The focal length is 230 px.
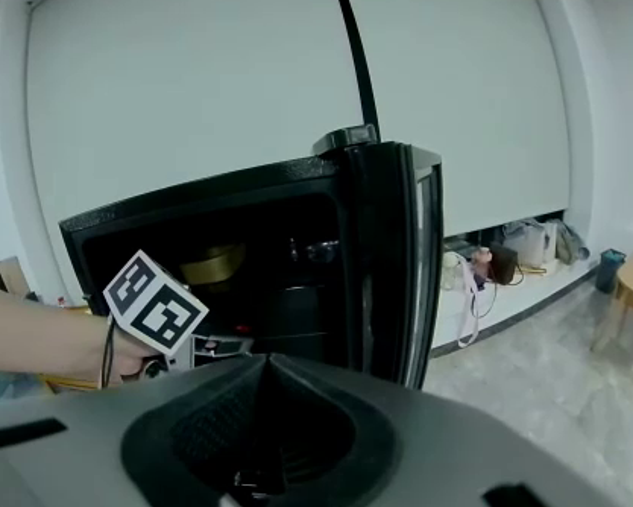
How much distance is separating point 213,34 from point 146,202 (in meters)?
1.05

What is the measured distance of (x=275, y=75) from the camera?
2.685ft

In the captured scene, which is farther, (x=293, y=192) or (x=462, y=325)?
(x=462, y=325)

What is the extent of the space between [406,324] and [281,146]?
0.92 m

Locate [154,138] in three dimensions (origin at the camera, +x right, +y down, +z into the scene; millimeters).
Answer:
(-693, -510, 773)

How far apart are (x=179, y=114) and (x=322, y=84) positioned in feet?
2.11

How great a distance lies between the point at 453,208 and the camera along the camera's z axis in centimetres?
118.6

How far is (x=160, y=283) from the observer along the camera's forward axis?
178 millimetres

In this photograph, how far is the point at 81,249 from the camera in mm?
204

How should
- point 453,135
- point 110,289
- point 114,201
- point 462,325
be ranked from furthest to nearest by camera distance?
point 462,325
point 453,135
point 114,201
point 110,289

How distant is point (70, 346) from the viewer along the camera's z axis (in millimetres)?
137

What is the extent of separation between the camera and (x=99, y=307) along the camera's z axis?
23.6 cm

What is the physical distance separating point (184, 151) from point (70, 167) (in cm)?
64.8

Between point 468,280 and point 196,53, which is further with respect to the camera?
point 468,280

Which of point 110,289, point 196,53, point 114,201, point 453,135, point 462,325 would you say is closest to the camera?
point 110,289

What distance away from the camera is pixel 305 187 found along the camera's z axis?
21.4 cm

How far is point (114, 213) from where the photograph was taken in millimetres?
198

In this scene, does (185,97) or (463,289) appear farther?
(463,289)

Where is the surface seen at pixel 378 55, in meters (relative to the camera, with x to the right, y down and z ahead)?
(0.331, -0.903, 0.868)

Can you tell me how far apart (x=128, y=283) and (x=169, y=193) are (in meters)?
0.10

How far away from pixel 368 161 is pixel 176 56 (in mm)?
1129

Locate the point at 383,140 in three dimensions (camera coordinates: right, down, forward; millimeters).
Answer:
(323, -514, 1001)

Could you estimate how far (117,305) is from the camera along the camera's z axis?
0.16m
